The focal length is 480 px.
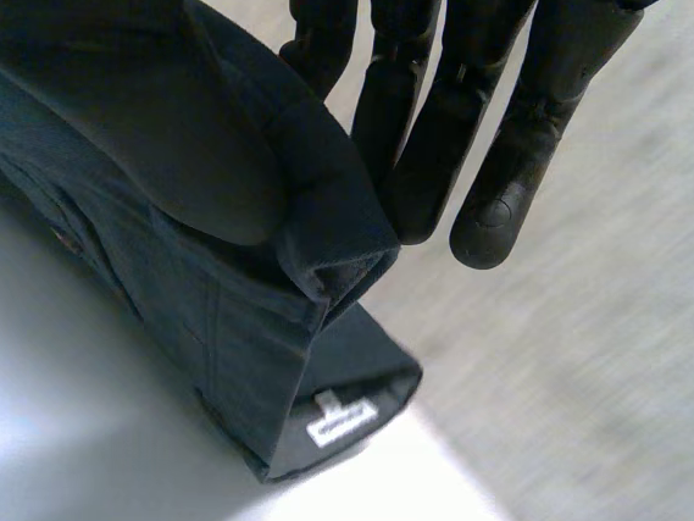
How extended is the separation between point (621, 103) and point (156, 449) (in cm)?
54.9

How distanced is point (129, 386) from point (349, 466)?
0.192m

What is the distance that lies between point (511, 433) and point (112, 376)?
432 mm

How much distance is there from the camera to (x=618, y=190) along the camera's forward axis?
1.689 feet

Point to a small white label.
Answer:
(342, 421)

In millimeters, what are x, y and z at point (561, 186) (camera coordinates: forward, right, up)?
(536, 238, 83)

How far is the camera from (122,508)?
215 millimetres

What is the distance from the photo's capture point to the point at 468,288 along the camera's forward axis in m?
0.564

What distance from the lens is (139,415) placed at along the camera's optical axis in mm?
264

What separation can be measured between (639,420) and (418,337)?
0.239 m

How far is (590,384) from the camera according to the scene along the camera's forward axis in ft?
1.680

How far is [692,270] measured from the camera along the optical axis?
19.16 inches

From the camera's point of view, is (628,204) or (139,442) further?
(628,204)

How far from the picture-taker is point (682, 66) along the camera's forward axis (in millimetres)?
500

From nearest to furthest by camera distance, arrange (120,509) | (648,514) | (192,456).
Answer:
(120,509)
(192,456)
(648,514)

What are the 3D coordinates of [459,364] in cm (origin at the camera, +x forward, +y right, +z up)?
(56.2, 13.0, -12.0)

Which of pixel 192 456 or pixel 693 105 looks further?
pixel 693 105

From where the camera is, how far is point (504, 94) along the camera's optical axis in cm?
56.2
